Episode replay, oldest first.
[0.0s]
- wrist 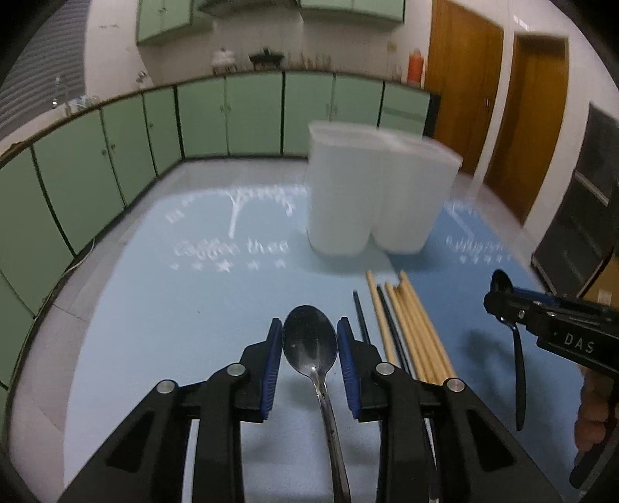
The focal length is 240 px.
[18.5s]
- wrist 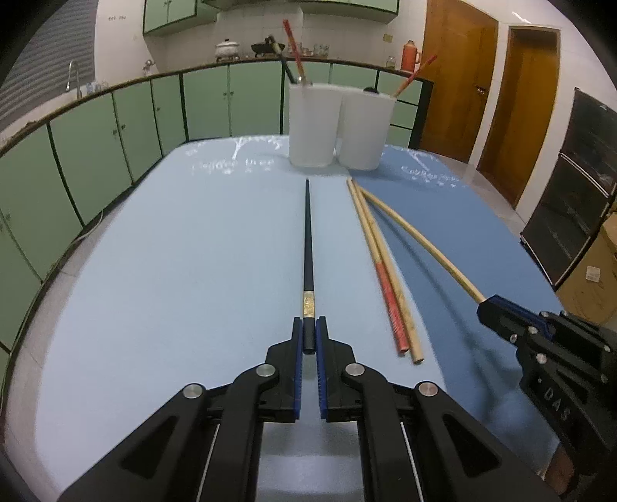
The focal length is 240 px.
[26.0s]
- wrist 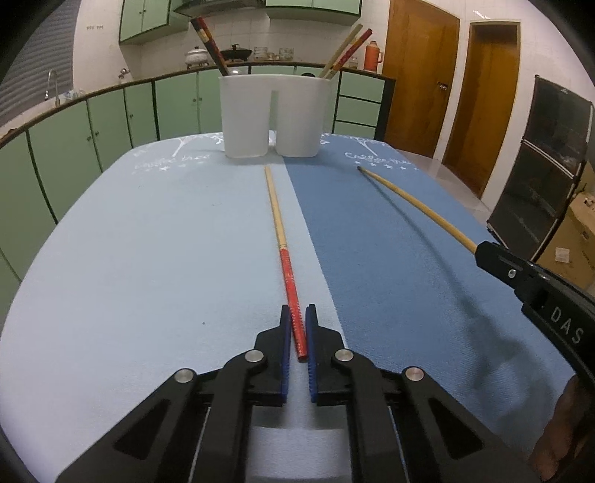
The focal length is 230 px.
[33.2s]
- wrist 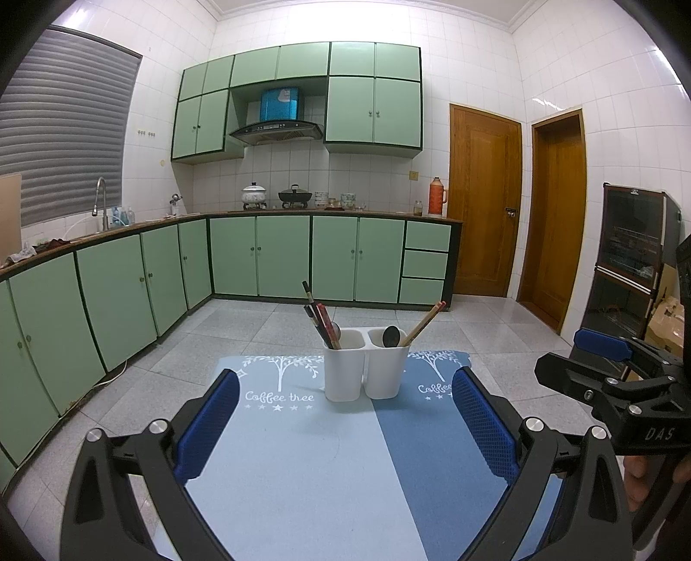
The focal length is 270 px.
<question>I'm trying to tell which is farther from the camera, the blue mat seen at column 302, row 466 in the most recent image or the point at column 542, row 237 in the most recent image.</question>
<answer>The point at column 542, row 237 in the most recent image</answer>
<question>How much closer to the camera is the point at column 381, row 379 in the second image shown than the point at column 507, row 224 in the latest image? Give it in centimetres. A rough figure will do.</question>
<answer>232 centimetres</answer>
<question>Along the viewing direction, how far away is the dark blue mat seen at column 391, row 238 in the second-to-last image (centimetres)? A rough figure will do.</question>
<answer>About 19 centimetres</answer>
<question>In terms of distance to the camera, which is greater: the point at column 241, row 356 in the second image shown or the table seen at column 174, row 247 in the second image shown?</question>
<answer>The table seen at column 174, row 247 in the second image shown</answer>
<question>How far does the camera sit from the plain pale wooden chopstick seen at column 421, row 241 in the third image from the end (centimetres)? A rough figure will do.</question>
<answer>About 20 centimetres</answer>
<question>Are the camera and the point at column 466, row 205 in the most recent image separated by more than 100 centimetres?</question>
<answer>Yep</answer>
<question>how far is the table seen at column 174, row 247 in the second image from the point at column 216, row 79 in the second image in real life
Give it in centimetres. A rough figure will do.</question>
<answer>About 205 centimetres</answer>
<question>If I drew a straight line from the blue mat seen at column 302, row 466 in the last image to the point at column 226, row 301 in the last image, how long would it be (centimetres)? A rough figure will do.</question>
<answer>About 212 centimetres</answer>
